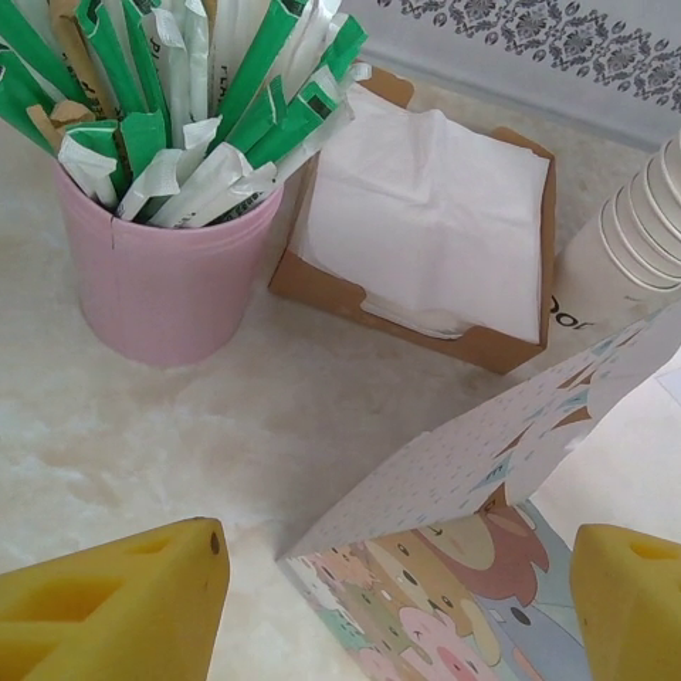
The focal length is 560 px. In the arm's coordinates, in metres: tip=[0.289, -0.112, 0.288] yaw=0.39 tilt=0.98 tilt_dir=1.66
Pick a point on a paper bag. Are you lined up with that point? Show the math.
Paper bag: at (454, 561)
Going straight down, the gripper lands at: (204, 598)
Offset right in the picture ≈ 0.043 m
Offset up in the picture ≈ 0.004 m
Picture right, in the arm's axes = (cos(yaw), sin(yaw)) = (cos(0.39), sin(0.39)) = (0.925, 0.380)
Picture up, in the arm's axes = (-sin(yaw), cos(yaw)) = (-0.380, 0.925)
Move = offset right × picture right + offset up × picture up = 0.043 × (0.925, 0.380) + 0.004 × (-0.380, 0.925) = (0.038, 0.020) m
New position = tip + move = (0.289, -0.112) + (0.038, 0.020) = (0.327, -0.092) m
Length of the move = √(0.038² + 0.020²) = 0.043 m
Lined up (within 0.02 m)? 0.043 ≥ 0.02, so no
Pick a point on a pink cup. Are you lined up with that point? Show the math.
Pink cup: at (161, 291)
Going straight down, the gripper lands at: (204, 598)
Offset right in the picture ≈ -0.053 m
Offset up in the picture ≈ 0.134 m
Picture right, in the arm's axes = (cos(yaw), sin(yaw)) = (cos(0.39), sin(0.39)) = (0.925, 0.380)
Picture up, in the arm's axes = (-sin(yaw), cos(yaw)) = (-0.380, 0.925)
Move = offset right × picture right + offset up × picture up = -0.053 × (0.925, 0.380) + 0.134 × (-0.380, 0.925) = (-0.100, 0.104) m
New position = tip + move = (0.289, -0.112) + (-0.100, 0.104) = (0.189, -0.008) m
Length of the move = √((-0.100)² + 0.104²) = 0.144 m
Lined up (within 0.02 m)? 0.144 ≥ 0.02, so no
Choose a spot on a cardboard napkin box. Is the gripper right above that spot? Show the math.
Cardboard napkin box: at (485, 348)
Going straight down, the gripper lands at: (204, 598)
Offset right in the picture ≈ 0.177 m
Offset up in the picture ≈ 0.178 m
Picture right, in the arm's axes = (cos(yaw), sin(yaw)) = (cos(0.39), sin(0.39)) = (0.925, 0.380)
Picture up, in the arm's axes = (-sin(yaw), cos(yaw)) = (-0.380, 0.925)
Move = offset right × picture right + offset up × picture up = 0.177 × (0.925, 0.380) + 0.178 × (-0.380, 0.925) = (0.096, 0.232) m
New position = tip + move = (0.289, -0.112) + (0.096, 0.232) = (0.385, 0.120) m
Length of the move = √(0.096² + 0.232²) = 0.251 m
Lined up (within 0.02 m)? 0.251 ≥ 0.02, so no
